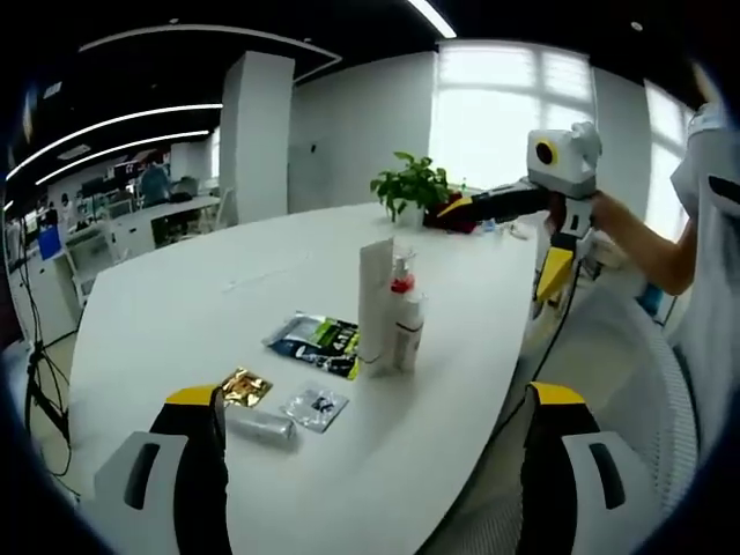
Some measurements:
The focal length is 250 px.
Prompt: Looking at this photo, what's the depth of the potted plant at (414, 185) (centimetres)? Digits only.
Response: 99.1

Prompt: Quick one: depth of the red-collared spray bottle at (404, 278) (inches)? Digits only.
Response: 11.9

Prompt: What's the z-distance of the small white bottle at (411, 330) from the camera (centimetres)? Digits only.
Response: 29.5

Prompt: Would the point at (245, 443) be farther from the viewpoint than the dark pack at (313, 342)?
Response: No

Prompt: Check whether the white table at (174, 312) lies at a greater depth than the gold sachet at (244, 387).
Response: Yes

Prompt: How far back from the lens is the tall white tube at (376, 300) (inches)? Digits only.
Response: 10.6

